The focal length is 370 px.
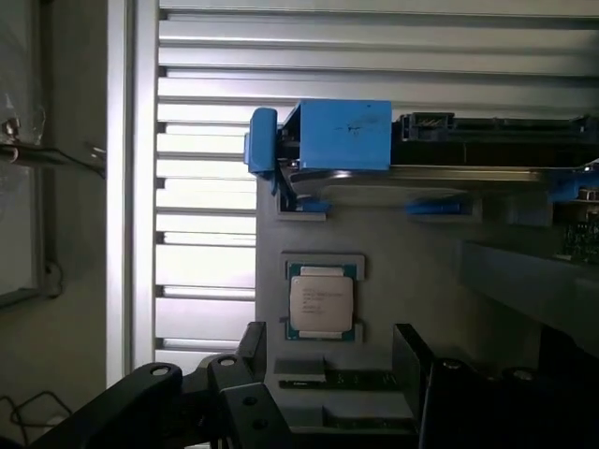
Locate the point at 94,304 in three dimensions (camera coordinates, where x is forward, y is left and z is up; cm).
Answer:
(112.1, 62.7, -23.2)

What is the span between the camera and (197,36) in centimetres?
26.3

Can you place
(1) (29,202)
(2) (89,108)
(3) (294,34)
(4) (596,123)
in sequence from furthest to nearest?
(2) (89,108)
(1) (29,202)
(3) (294,34)
(4) (596,123)

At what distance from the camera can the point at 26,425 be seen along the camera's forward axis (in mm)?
1156

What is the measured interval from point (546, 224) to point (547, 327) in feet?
0.220

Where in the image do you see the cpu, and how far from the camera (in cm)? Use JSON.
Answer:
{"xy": [321, 300], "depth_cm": 24.7}

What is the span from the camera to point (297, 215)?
0.745ft

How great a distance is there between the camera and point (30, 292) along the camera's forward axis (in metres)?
1.027

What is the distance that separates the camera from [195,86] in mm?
265

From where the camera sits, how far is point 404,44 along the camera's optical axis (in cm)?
25.9

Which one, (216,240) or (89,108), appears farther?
(89,108)

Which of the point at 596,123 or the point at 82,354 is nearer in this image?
the point at 596,123

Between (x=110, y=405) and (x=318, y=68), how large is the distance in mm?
244

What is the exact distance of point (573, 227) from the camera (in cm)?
22.4

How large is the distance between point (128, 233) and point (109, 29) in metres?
0.148

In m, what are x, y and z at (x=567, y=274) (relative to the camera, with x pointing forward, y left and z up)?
(0.143, -0.106, -0.018)

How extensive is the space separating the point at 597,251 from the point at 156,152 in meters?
0.290

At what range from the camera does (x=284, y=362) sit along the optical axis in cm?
25.9
